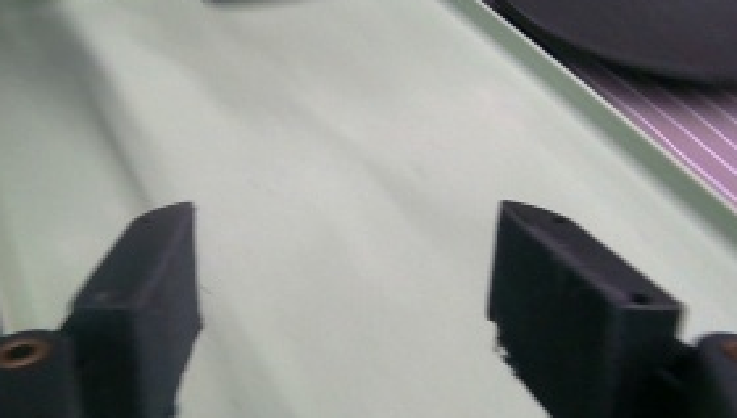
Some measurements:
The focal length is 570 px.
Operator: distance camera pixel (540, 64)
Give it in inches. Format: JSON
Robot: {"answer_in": 11.5}
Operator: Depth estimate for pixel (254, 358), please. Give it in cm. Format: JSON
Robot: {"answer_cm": 20.0}
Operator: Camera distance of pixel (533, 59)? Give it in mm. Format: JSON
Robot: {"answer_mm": 295}
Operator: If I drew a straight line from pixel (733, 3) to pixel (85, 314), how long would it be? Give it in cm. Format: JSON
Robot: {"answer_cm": 36.9}
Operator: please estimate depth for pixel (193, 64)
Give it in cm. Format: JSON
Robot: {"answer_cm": 28.5}
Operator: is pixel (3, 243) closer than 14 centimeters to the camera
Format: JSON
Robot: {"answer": false}
